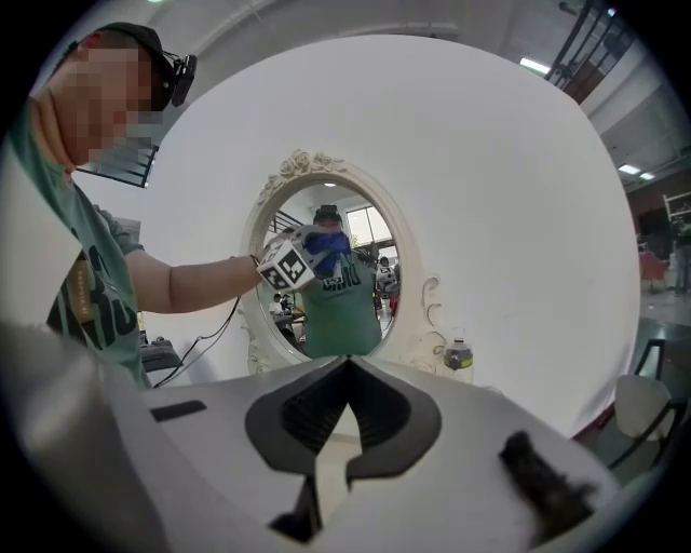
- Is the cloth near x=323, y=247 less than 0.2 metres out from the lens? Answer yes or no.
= no
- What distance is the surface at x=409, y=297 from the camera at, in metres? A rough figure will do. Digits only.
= 0.36
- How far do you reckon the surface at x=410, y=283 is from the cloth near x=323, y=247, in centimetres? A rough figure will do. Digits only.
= 22
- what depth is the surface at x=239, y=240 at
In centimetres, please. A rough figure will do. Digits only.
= 47
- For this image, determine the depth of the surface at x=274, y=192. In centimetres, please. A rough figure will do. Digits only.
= 43
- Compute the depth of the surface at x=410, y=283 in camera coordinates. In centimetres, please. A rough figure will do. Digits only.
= 36
